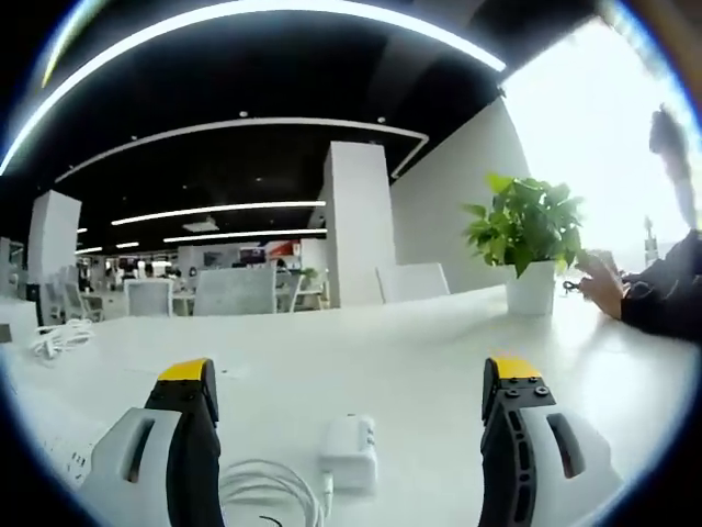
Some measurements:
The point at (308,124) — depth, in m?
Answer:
Looks like 2.463 meters.
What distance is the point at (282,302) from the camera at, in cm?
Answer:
About 173.6 centimeters.
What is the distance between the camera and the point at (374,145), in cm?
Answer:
It's roughly 298.9 centimeters from the lens.
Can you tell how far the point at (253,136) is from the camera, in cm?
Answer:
I'd estimate 247.7 centimeters.
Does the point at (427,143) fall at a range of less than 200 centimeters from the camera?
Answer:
no
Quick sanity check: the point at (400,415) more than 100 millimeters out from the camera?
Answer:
yes
